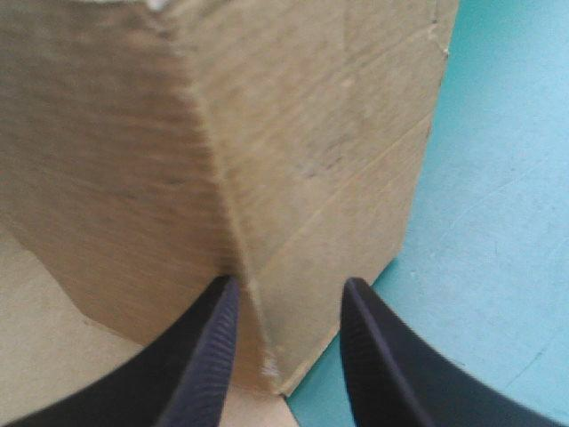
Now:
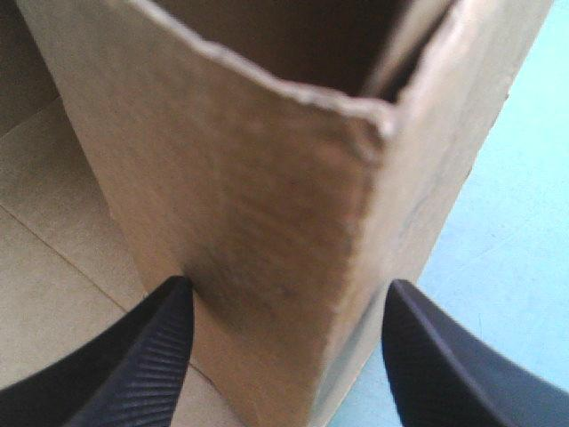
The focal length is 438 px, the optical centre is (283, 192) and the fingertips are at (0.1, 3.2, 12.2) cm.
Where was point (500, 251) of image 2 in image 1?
[520, 183]
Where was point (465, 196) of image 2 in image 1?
[483, 133]
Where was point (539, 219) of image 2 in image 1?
[561, 151]
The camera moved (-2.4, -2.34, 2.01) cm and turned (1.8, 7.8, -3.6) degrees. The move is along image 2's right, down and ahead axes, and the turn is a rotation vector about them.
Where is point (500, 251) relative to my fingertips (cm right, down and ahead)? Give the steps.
Match in image 1: (520, 183)
Lens distortion: small
Without the rotation = (520, 183) rotated by (-1.8, -7.8, 3.6) degrees = (448, 209)
Parallax in x = 448 - 500 = -52 px
Pixels from centre = 448 - 283 = 165 px
Depth = (focal length · move right - pixels from centre · move ahead) / parallax = (438 · (-2.4) - 165 · 2.01) / (-52) = (-1051.2 - 331.65) / (-52) = -1382.85 / (-52) = 26.6 cm
Right of the camera = (x - centre x) · depth / focal length = (500 - 283) · 26.6 / 438 = 13.2 cm
Down from the camera = (y - centre y) · depth / focal length = (251 - 192) · 26.6 / 438 = 3.6 cm
From the fingertips = (right, down, depth) - fingertips = (13.2, 3.6, 26.6) - (0.1, 3.2, 12.2) = (13.1, 0.4, 14.4) cm
Between the fingers? no
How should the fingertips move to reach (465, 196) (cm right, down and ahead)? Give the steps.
Match in image 1: (483, 133)
Lens distortion: small
Without the rotation = (483, 133) rotated by (-1.8, -7.8, 3.6) degrees = (417, 160)
Parallax in x = 417 - 465 = -48 px
Pixels from centre = 417 - 283 = 134 px
Depth = (focal length · move right - pixels from centre · move ahead) / parallax = (438 · (-2.4) - 134 · 2.01) / (-48) = (-1051.2 - 269.34) / (-48) = -1320.54 / (-48) = 27.5 cm
Right of the camera = (x - centre x) · depth / focal length = (465 - 283) · 27.5 / 438 = 11.4 cm
Down from the camera = (y - centre y) · depth / focal length = (196 - 192) · 27.5 / 438 = 0.3 cm
From the fingertips = (right, down, depth) - fingertips = (11.4, 0.3, 27.5) - (0.1, 3.2, 12.2) = (11.3, -2.9, 15.3) cm
Between the fingers? no
